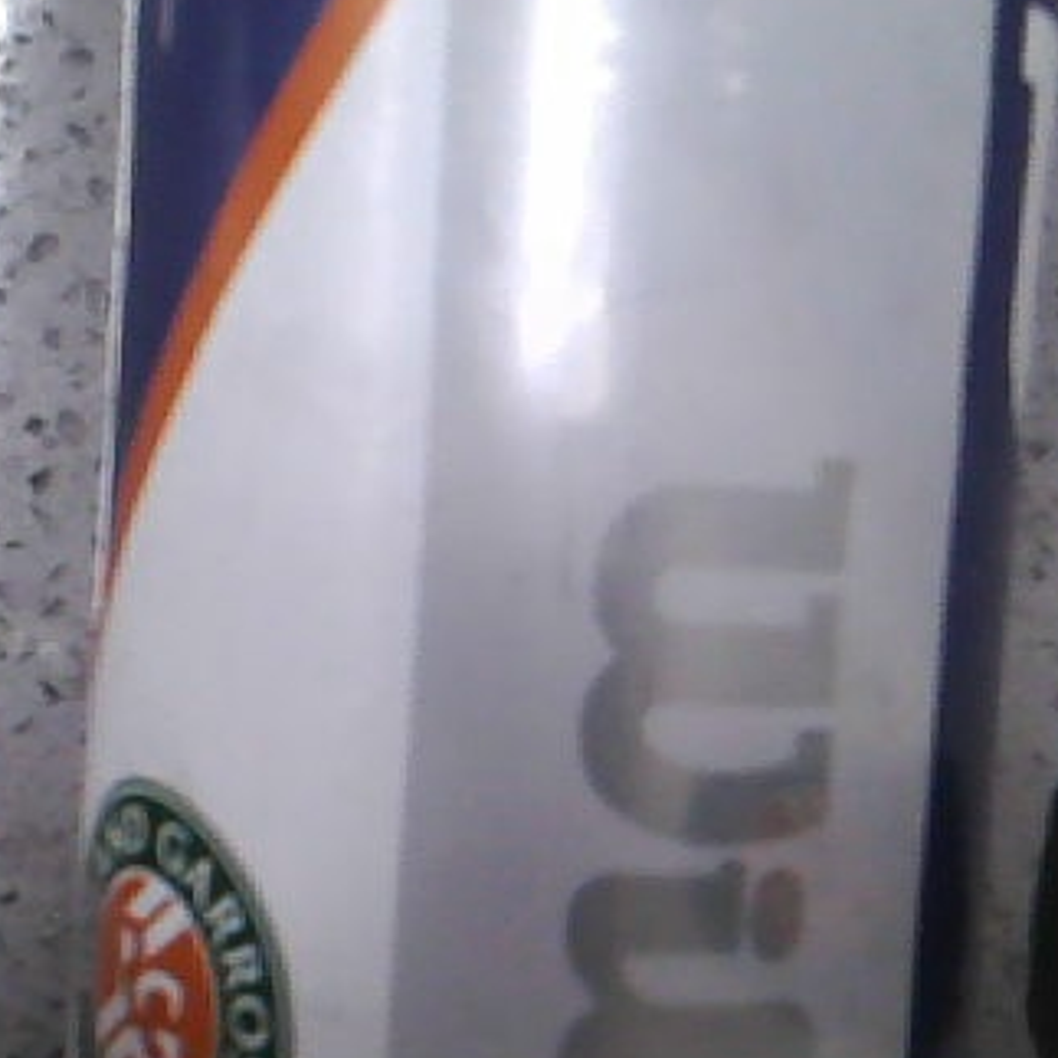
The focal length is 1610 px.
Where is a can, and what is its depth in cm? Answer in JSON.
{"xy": [591, 122], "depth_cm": 8.5}
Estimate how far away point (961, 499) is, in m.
0.094
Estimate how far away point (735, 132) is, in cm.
8.6
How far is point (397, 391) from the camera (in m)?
0.085
